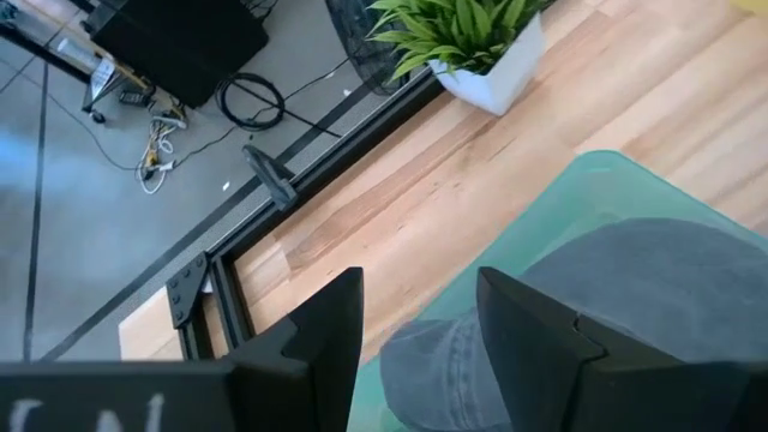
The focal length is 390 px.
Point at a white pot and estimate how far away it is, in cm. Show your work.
Position in the image: (489, 90)
Edges: (452, 93), (542, 55)
Apparent size = √((542 − 452)² + (93 − 55)²) = 98 px
Real size ≈ 7.9 cm
Depth = focal length × real size ÷ apparent size = 390 × 7.9 ÷ 98 = 31.4 cm
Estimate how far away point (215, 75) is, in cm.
194.3
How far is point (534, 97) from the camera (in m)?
0.341
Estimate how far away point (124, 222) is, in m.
2.050
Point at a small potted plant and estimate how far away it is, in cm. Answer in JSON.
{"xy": [475, 37], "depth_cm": 26.9}
